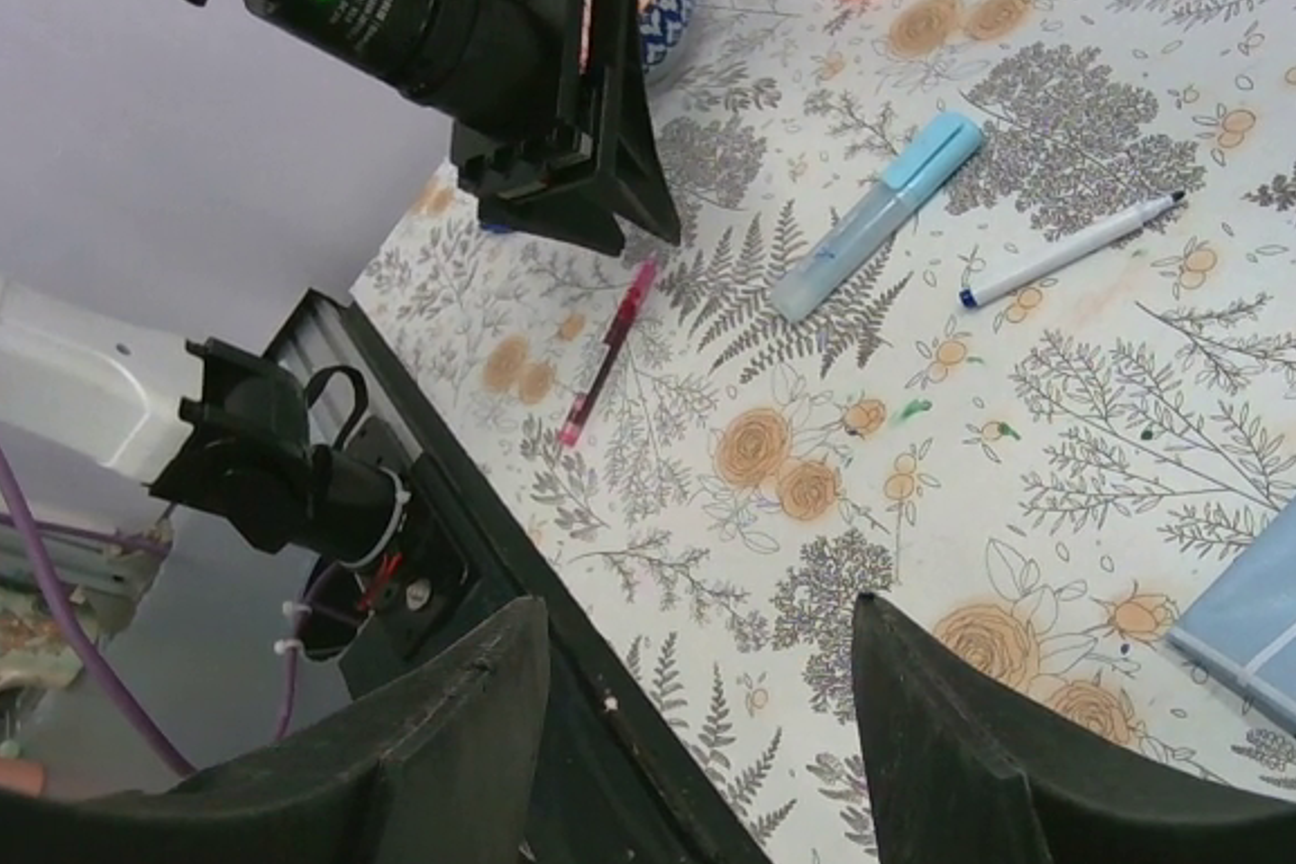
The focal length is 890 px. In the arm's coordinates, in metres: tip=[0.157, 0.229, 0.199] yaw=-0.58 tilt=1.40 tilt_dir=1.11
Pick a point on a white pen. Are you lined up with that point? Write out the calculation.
White pen: pixel (1068, 254)
Going straight down, the gripper lands at: (1040, 785)
Gap right in the picture ≈ 0.047 m
Gap up in the picture ≈ 0.195 m
Picture right, in the arm's axes = (cos(yaw), sin(yaw)) = (cos(-0.58), sin(-0.58)) = (0.836, -0.548)
Picture up, in the arm's axes = (-sin(yaw), cos(yaw)) = (0.548, 0.836)
Move = gap right × picture right + gap up × picture up = 0.047 × (0.836, -0.548) + 0.195 × (0.548, 0.836) = (0.146, 0.137) m
Target = tip + move = (0.157, 0.229) + (0.146, 0.137) = (0.303, 0.366) m
Distance to move = √(0.146² + 0.137²) = 0.200 m
Lined up (within 0.02 m)? 0.200 ≥ 0.02, so no
